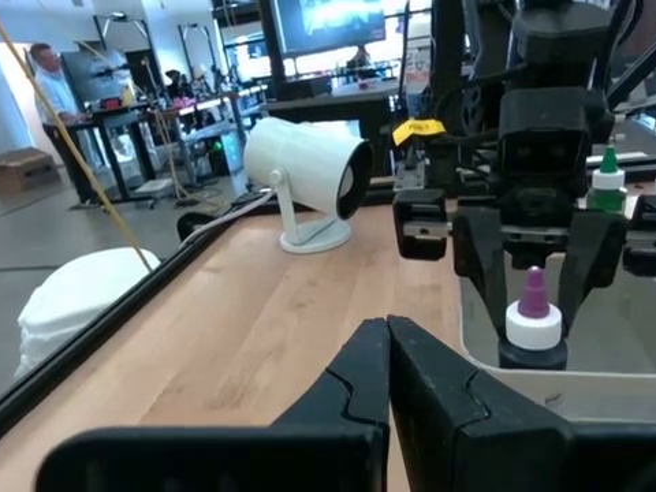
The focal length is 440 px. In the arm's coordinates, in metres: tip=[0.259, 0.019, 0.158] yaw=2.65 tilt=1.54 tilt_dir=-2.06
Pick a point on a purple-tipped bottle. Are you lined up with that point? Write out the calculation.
Purple-tipped bottle: pixel (533, 349)
Where the gripper would land, going straight down: below the picture
Error right in the picture ≈ 0.079 m
Error up in the picture ≈ 0.104 m
Picture right, in the arm's axes = (cos(yaw), sin(yaw)) = (cos(2.65), sin(2.65)) = (-0.882, 0.472)
Picture up, in the arm's axes = (-sin(yaw), cos(yaw)) = (-0.472, -0.882)
Move = error right · picture right + error up · picture up = 0.079 · (-0.882, 0.472) + 0.104 · (-0.472, -0.882) = (-0.119, -0.054) m
New position = tip + move = (0.259, 0.019) + (-0.119, -0.054) = (0.140, -0.035) m
Distance to move = √((-0.119)² + (-0.054)²) = 0.131 m
Lined up (within 0.02 m)? 0.131 ≥ 0.02, so no
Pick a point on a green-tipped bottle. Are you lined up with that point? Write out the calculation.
Green-tipped bottle: pixel (606, 197)
Where the gripper would land, going straight down: below the picture
Error right in the picture ≈ 0.250 m
Error up in the picture ≈ 0.347 m
Picture right, in the arm's axes = (cos(yaw), sin(yaw)) = (cos(2.65), sin(2.65)) = (-0.882, 0.472)
Picture up, in the arm's axes = (-sin(yaw), cos(yaw)) = (-0.472, -0.882)
Move = error right · picture right + error up · picture up = 0.250 · (-0.882, 0.472) + 0.347 · (-0.472, -0.882) = (-0.384, -0.188) m
New position = tip + move = (0.259, 0.019) + (-0.384, -0.188) = (-0.125, -0.169) m
Distance to move = √((-0.384)² + (-0.188)²) = 0.428 m
Lined up (within 0.02 m)? 0.428 ≥ 0.02, so no
